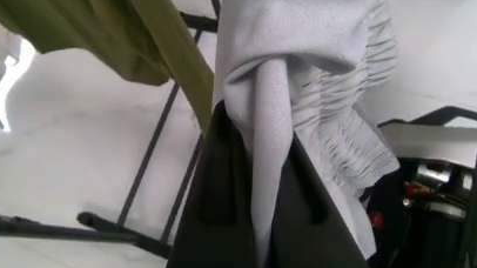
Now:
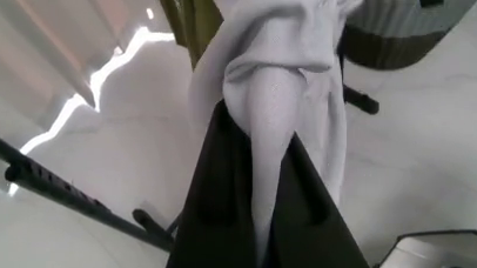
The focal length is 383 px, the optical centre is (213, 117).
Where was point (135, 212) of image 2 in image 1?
[80, 216]
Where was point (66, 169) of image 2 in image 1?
out of view
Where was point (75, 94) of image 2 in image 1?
out of view
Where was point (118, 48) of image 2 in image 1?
[9, 58]
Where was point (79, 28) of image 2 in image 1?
out of view
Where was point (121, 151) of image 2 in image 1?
[47, 161]
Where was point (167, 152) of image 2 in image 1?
[94, 146]
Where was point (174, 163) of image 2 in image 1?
[105, 155]
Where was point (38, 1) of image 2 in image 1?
out of view
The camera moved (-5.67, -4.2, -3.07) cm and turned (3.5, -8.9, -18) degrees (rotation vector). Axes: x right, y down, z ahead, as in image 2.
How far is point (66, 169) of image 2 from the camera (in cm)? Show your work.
In image 1: out of view, so can't triangulate
Estimated depth ≈ 135.8 cm
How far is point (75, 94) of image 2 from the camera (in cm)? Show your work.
In image 1: out of view, so can't triangulate
Estimated depth ≈ 139.9 cm
